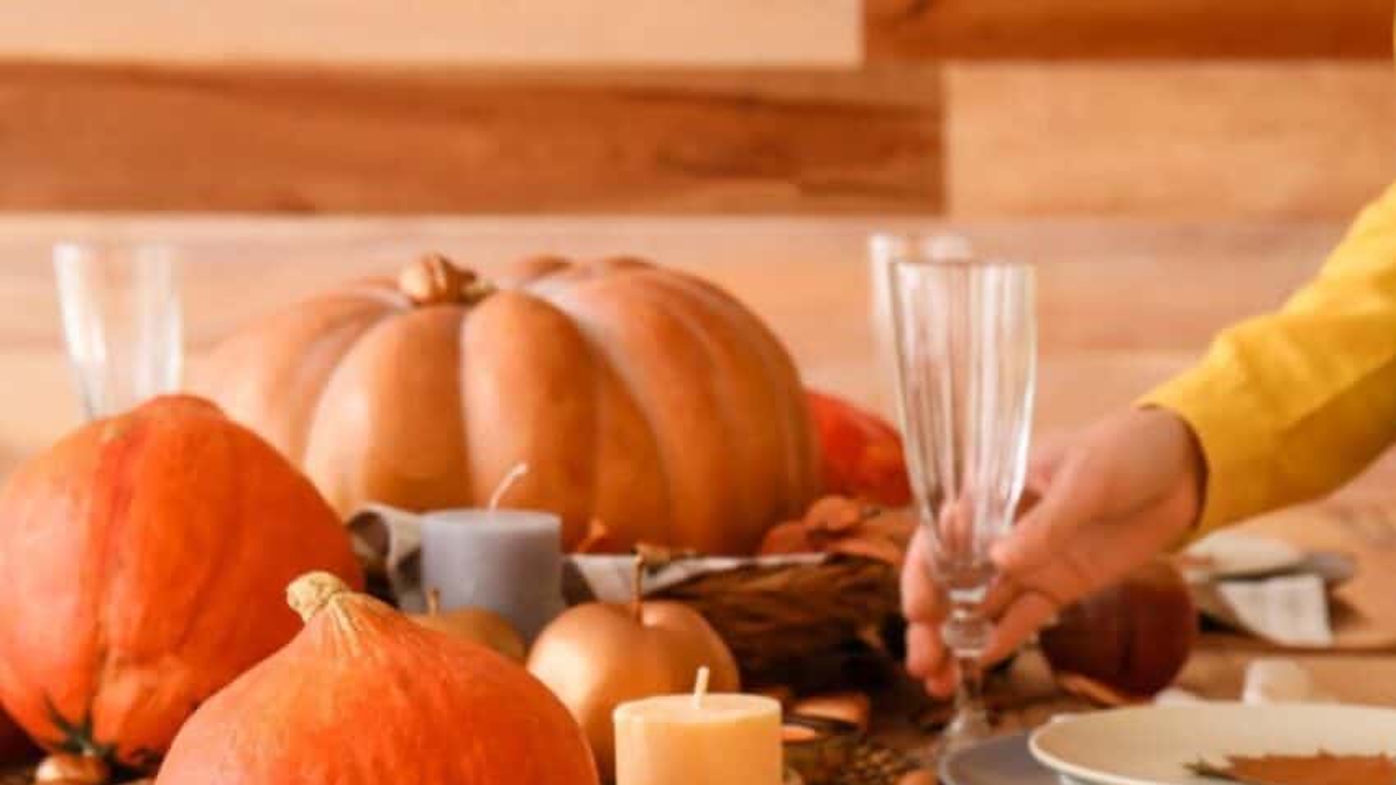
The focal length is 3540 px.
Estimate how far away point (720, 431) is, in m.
1.852
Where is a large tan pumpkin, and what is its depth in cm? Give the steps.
Position in the image: (536, 398)
Edge pixels: (212, 362), (813, 432)
Size in the image = sqrt((813 - 212)^2 + (432 - 362)^2) = 605 px
Real size: about 31.3 cm
Depth = focal length * real size / size in the image = 3540 * 31.3 / 605 = 183.1 cm
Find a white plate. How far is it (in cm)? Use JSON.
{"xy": [1286, 729], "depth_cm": 160.8}
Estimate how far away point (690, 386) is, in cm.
184.7
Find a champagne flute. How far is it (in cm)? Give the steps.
Position in the image: (964, 436)
Edge pixels: (964, 261), (968, 741)
Size in the image = sqrt((968 - 964)^2 + (741 - 261)^2) = 480 px
Real size: about 21.9 cm
Depth = focal length * real size / size in the image = 3540 * 21.9 / 480 = 161.5 cm
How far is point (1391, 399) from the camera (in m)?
1.980
